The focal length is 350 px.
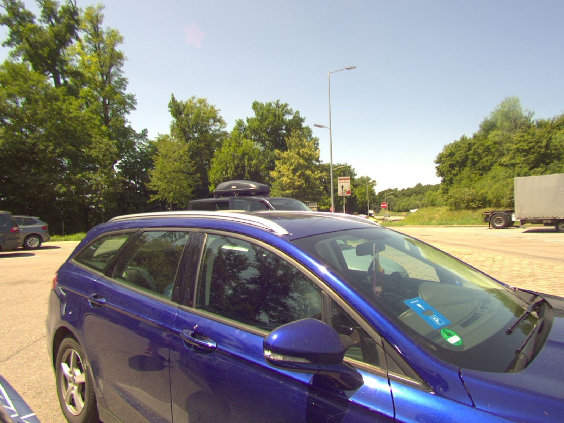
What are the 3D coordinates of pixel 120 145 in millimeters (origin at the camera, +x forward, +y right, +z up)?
(35506, -16432, 6507)

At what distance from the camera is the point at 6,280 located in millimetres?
8284

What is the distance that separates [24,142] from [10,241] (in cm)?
1548

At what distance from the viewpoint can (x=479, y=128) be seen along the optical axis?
49.3m

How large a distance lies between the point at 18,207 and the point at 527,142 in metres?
46.4

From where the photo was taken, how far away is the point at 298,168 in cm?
2544

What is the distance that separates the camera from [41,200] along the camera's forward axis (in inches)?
1070

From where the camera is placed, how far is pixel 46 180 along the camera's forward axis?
24.3 metres

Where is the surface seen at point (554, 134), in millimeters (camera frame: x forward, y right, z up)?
(34903, 26827, 7386)

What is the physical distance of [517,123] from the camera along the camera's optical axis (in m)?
41.9

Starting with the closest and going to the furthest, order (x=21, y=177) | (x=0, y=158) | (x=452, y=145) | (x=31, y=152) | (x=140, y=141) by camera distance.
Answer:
(x=0, y=158) → (x=21, y=177) → (x=31, y=152) → (x=140, y=141) → (x=452, y=145)

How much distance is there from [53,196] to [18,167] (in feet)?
9.49

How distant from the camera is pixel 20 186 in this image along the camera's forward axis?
79.2 feet

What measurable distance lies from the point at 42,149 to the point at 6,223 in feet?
44.9

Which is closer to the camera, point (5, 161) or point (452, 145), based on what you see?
point (5, 161)

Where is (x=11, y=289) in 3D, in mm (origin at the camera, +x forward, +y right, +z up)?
(7226, -5605, -1568)

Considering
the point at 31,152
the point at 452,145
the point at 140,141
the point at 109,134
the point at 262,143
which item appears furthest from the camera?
the point at 262,143

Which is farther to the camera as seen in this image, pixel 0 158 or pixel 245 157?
pixel 245 157

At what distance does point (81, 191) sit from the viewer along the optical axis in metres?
28.0

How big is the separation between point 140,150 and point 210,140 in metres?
12.5

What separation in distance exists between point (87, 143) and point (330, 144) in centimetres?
1908

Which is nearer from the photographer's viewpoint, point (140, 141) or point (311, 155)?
point (311, 155)

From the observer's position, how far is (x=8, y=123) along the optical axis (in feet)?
80.9
